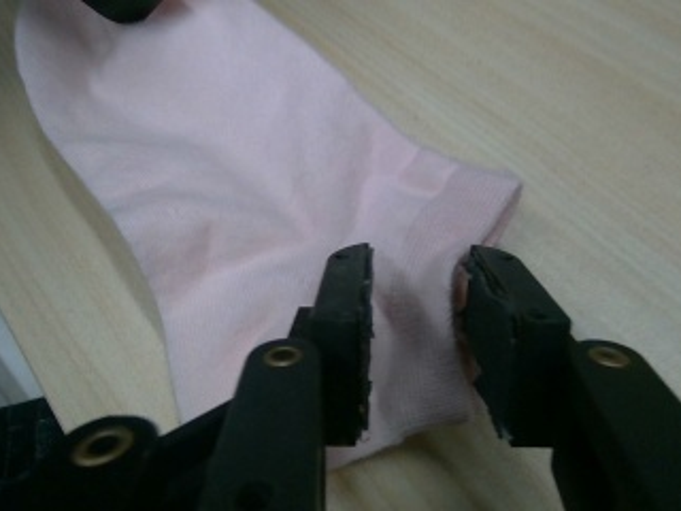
Question: Pick the nearer of the spot at (635,375) and the spot at (45,345).
Answer: the spot at (635,375)

Question: Depth to the spot at (320,147), please.
Answer: approximately 13.6 centimetres

Question: The spot at (5,60) nearer to the lens than the spot at (577,271)? (yes/no)
Answer: no

Question: What's the camera's distance to the spot at (150,373)?
Answer: approximately 12.7 centimetres

Question: Find the depth of the spot at (550,269).
Answer: approximately 11.9 centimetres

Question: How far is the spot at (577,271) located from the spot at (635,375)?
Answer: approximately 6.5 centimetres

